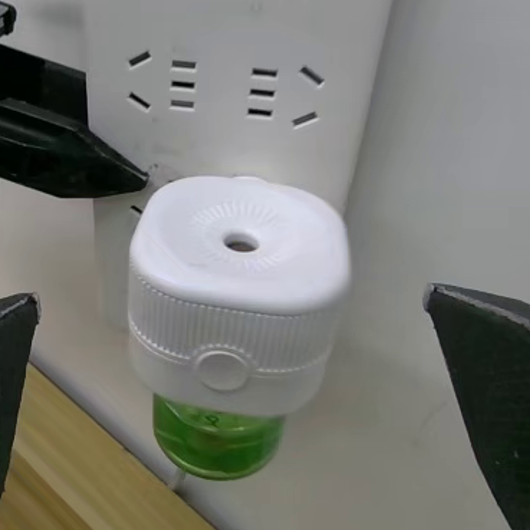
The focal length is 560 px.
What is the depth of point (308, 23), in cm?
14.9
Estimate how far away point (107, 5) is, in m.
0.160
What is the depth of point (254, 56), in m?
0.157
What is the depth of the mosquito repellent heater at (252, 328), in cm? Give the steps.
Physical span ≈ 4.9 cm
Opposite edges: (130, 324), (335, 332)
Apparent span = sqrt((335 - 130)^2 + (332 - 324)^2) = 205 px
Distance from the camera = focal length * physical span / apparent span = 560 * 4.9 / 205 = 13.4 cm
